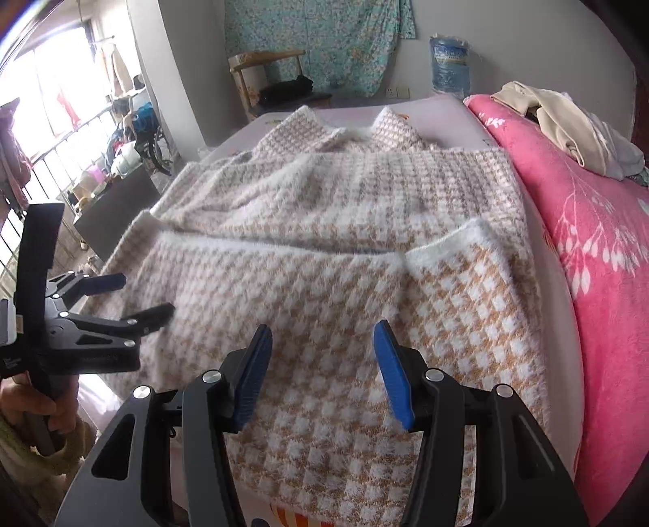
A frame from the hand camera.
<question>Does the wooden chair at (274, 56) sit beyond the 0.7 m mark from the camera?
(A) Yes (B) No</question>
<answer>A</answer>
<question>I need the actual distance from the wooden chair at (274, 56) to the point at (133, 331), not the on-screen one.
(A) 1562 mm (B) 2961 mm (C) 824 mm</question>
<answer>A</answer>
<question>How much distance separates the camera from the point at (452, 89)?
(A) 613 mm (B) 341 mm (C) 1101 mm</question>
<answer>C</answer>
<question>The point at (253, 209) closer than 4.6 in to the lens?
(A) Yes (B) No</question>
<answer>B</answer>
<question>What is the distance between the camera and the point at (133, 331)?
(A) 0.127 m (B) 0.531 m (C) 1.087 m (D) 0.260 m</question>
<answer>A</answer>
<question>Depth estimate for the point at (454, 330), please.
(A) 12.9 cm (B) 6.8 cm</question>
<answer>A</answer>
